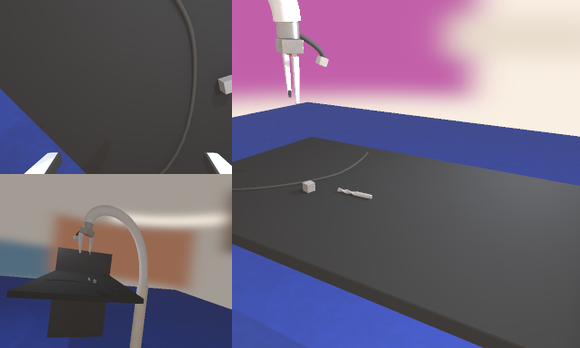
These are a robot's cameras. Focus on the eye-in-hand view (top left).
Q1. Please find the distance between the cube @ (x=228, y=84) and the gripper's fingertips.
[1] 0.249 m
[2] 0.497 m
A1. [1] 0.249 m

